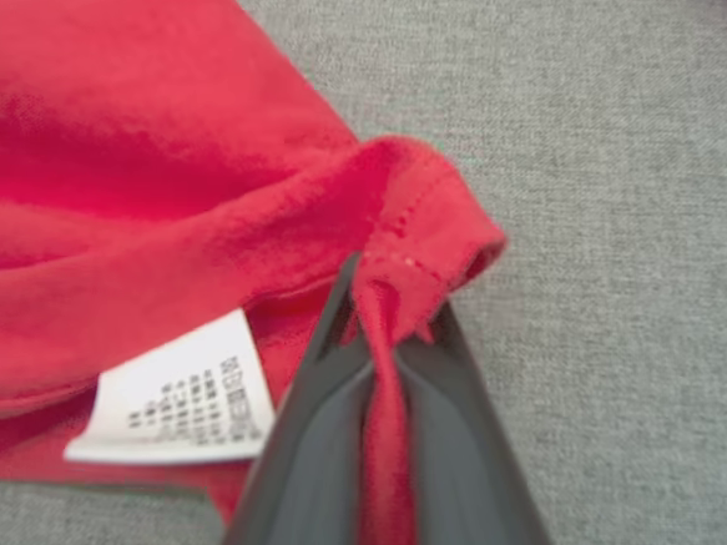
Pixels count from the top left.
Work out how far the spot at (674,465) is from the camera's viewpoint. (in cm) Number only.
11.4

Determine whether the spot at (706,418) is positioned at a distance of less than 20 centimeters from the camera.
Yes.

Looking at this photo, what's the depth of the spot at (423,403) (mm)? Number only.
70

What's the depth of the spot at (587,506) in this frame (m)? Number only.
0.112

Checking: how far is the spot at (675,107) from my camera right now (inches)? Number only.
5.7

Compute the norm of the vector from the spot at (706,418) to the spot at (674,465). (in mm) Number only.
11

